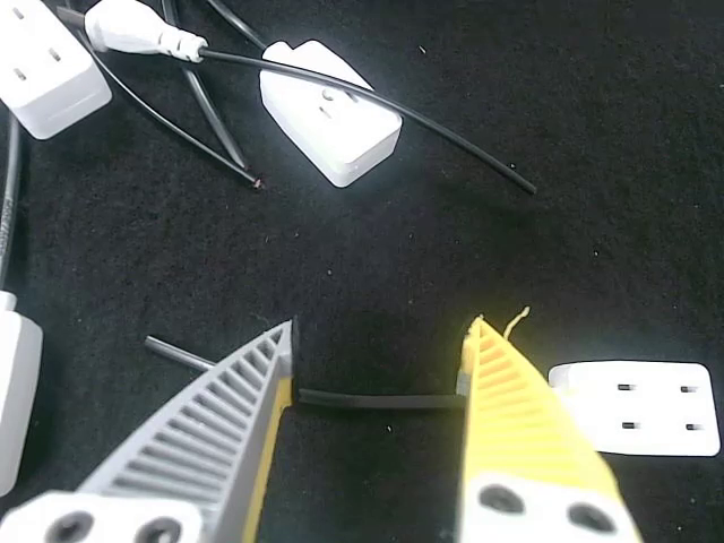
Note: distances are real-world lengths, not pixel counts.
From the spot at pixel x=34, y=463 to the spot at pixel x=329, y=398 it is 8.7 centimeters.
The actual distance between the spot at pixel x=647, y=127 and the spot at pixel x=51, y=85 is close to 22.9 centimeters.
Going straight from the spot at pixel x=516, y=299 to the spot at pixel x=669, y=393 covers 5.5 centimeters.
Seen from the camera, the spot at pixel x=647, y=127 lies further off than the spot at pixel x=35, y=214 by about 5.4 centimeters.
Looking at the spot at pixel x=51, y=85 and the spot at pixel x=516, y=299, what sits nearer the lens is the spot at pixel x=51, y=85.
